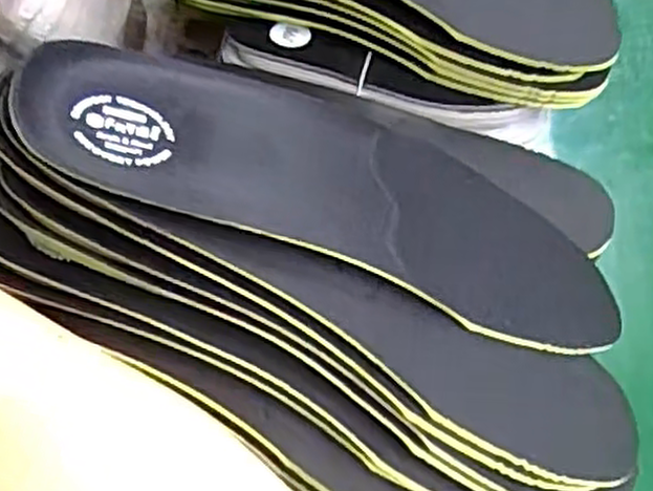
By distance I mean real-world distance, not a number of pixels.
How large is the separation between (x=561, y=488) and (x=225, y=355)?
15.8 centimetres

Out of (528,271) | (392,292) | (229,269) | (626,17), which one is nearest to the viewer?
(229,269)

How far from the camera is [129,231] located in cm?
32.9

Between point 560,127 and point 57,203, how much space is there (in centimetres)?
46.6

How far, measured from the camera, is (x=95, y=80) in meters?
0.353

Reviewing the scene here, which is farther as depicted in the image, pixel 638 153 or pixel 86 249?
pixel 638 153

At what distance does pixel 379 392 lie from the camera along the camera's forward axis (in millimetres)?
344

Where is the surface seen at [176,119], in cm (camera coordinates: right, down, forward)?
(-6.6, -5.5, 36.1)

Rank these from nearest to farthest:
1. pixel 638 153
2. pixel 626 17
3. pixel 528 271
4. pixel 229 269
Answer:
1. pixel 229 269
2. pixel 528 271
3. pixel 638 153
4. pixel 626 17

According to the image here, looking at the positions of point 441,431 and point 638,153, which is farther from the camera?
point 638,153

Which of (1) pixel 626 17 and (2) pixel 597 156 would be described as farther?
(1) pixel 626 17

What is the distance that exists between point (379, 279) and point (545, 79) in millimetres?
219

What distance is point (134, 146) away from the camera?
1.144 feet

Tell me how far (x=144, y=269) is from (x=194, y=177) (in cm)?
4.7

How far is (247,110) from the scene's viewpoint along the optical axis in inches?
14.49

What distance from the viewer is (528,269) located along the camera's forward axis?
0.426 metres

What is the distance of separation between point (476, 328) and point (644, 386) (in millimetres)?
176

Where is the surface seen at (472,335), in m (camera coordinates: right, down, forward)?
(0.069, 0.042, 0.385)

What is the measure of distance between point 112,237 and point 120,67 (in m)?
0.078

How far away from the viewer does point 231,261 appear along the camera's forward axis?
0.331 meters

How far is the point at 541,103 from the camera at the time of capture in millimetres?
521

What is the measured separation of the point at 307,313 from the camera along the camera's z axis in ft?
1.105

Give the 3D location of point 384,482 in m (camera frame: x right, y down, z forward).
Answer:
(0.026, 0.105, 0.362)
